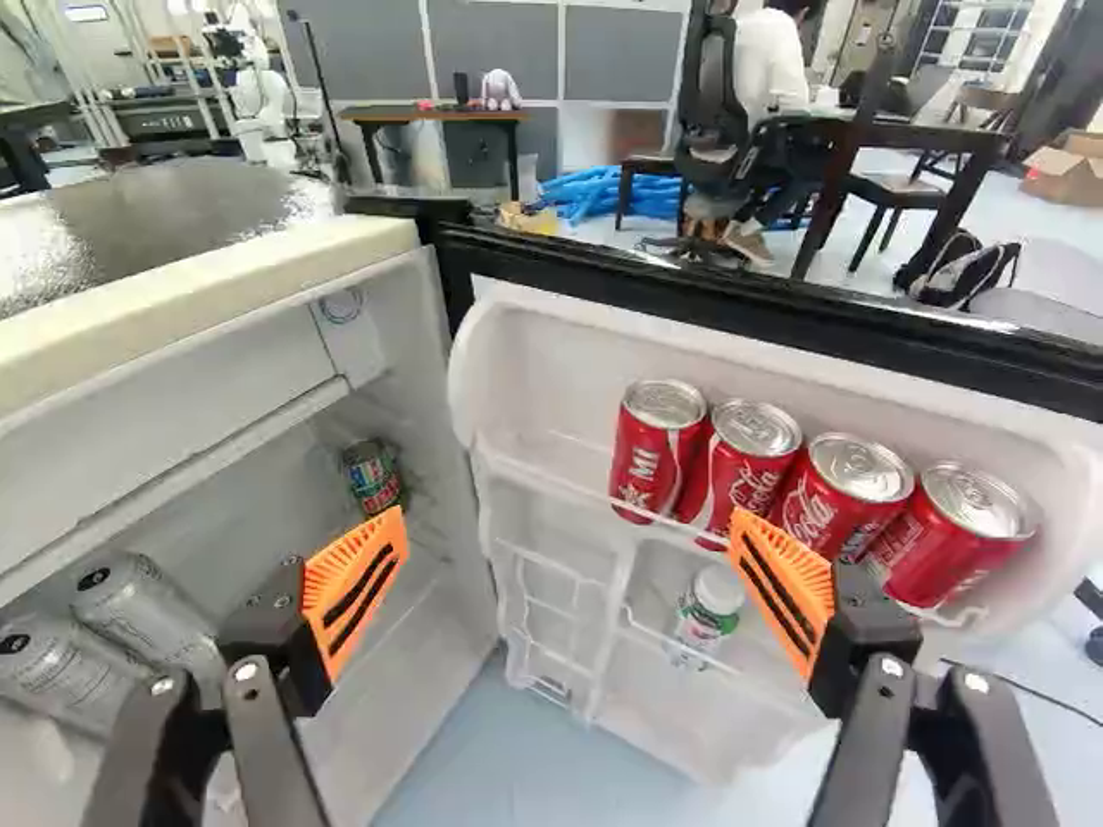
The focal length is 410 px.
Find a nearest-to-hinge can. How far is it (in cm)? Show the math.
Pixel: (657, 452)
Opposite edges: (613, 446), (695, 457)
Size in the image = √((695 - 613)² + (457 - 446)²) = 83 px
Physical size ≈ 5.4 cm
Distance = focal length × physical size / size in the image = 410 × 5.4 / 83 = 26.7 cm
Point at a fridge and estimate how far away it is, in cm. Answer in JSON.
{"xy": [190, 388], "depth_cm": 29.1}
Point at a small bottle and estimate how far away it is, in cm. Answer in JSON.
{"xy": [707, 607], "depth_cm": 35.0}
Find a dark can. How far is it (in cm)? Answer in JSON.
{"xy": [373, 474], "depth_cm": 50.4}
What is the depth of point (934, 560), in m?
0.218
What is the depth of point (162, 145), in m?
3.903
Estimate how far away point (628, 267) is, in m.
0.264
